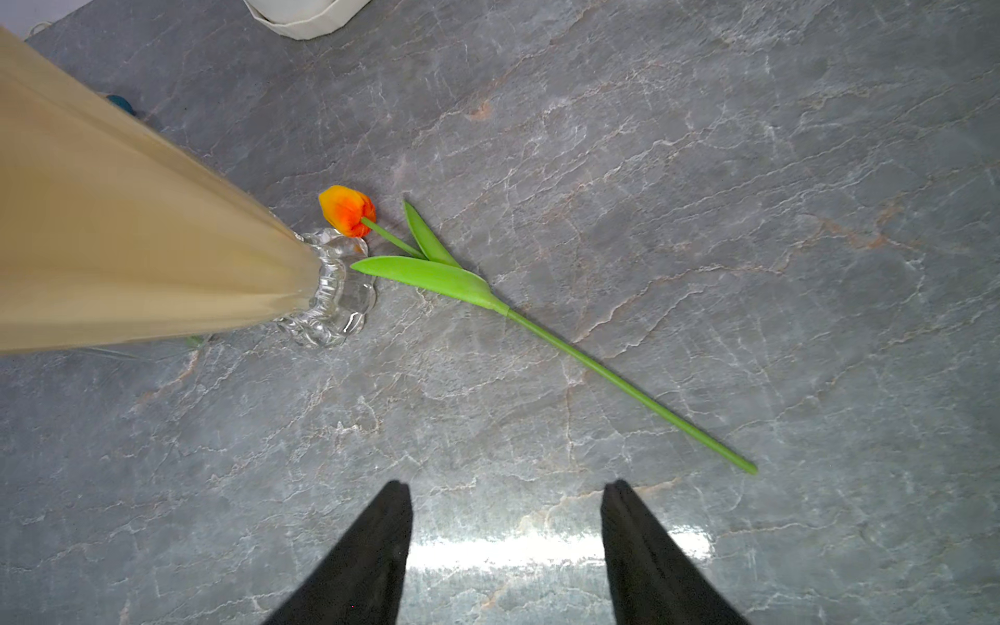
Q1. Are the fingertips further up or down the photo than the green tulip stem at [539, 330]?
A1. Down

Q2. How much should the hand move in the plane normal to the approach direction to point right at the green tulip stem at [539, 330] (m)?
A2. Right: 0.023 metres, down: 0.030 metres

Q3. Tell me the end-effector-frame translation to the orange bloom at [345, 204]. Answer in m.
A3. Left: 0.116 metres, up: 0.035 metres, forward: 0.193 metres

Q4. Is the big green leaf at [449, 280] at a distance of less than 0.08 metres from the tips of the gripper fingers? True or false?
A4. False

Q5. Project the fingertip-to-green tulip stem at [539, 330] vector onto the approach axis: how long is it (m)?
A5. 0.137 metres

